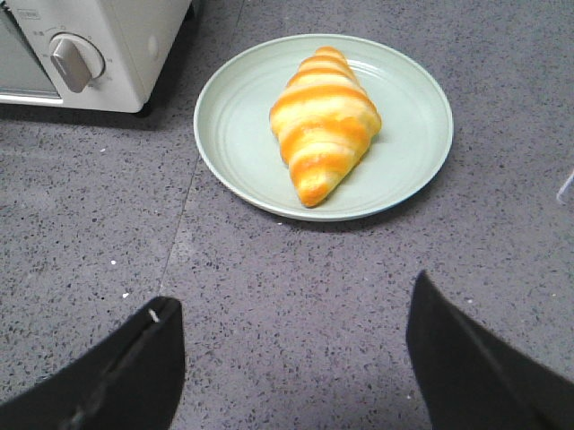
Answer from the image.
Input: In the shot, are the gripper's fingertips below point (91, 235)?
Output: Yes.
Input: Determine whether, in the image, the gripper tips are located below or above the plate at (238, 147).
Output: The gripper tips appear below the plate at (238, 147) in the image.
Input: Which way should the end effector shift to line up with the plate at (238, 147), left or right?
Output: Left.
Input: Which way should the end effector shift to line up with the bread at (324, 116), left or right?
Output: Right.
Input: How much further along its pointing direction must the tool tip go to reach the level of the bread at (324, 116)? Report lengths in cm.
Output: Close to 21.6 cm.
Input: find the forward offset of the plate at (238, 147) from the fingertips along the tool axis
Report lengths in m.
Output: The plate at (238, 147): 0.249 m.
